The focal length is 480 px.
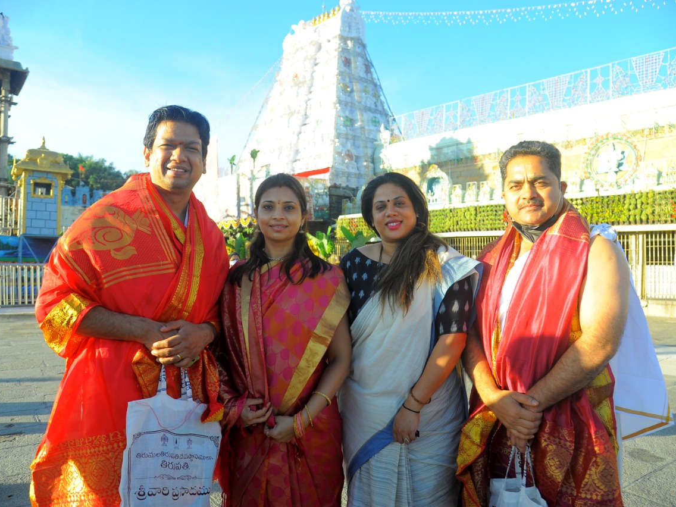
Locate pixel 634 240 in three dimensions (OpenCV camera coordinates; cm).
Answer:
(689, -30, 1111)

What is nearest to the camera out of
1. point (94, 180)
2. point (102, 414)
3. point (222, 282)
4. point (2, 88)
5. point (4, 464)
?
point (102, 414)

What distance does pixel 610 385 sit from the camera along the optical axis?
1705mm

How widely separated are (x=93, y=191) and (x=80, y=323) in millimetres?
30024

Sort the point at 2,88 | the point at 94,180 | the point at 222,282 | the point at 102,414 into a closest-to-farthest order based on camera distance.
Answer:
the point at 102,414 < the point at 222,282 < the point at 2,88 < the point at 94,180

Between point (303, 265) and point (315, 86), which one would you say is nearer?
point (303, 265)

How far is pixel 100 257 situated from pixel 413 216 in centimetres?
123

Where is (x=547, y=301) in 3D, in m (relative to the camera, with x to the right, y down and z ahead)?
(0.73, 0.17, 1.67)

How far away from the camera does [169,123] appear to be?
6.18 feet

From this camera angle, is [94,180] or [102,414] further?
[94,180]

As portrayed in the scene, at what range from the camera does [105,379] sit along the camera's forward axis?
168 centimetres

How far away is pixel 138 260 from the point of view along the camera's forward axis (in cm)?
174

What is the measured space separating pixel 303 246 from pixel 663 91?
625 inches

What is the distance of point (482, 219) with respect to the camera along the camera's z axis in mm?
13781

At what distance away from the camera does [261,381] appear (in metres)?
1.87

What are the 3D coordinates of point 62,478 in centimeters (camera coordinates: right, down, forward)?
(-92, 76, 163)

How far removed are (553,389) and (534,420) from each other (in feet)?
0.41

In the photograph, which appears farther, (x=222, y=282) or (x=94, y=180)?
(x=94, y=180)

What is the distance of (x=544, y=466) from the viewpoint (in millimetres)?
1647

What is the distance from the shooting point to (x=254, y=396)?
1.86 meters

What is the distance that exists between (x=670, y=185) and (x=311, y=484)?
11974 millimetres

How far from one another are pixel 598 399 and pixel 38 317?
1972 mm

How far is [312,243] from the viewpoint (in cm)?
1154
